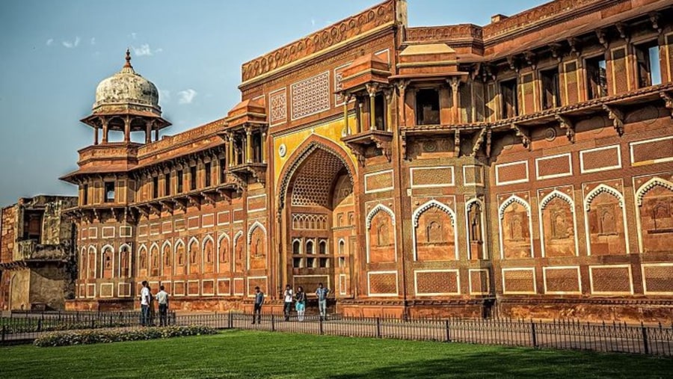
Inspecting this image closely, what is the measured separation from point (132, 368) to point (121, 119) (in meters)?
30.9

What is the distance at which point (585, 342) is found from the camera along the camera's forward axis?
47.2ft

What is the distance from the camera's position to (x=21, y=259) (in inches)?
1821

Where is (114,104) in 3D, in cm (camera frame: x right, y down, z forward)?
(-1209, -465, 4034)

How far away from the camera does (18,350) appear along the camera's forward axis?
16312 millimetres

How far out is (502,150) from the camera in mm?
22359

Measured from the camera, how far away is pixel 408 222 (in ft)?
73.2

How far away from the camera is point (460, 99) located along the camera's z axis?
2234cm

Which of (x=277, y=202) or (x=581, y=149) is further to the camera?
(x=277, y=202)

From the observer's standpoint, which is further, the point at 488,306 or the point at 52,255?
the point at 52,255

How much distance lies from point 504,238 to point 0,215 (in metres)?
42.7

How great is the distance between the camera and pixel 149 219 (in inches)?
1535

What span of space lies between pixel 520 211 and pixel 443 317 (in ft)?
12.7

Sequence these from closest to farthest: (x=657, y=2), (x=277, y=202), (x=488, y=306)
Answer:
(x=657, y=2) < (x=488, y=306) < (x=277, y=202)

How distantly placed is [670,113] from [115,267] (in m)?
29.6

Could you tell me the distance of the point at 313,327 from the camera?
20562mm

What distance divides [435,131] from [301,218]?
26.2 ft

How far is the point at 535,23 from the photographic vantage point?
2169cm

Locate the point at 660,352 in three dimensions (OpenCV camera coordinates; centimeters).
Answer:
(554, 278, 1264)

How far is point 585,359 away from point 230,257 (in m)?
22.1

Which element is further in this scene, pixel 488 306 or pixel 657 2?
pixel 488 306

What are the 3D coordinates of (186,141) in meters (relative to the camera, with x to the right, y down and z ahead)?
(-7.25, -2.31, 35.78)

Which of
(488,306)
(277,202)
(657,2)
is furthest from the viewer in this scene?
(277,202)
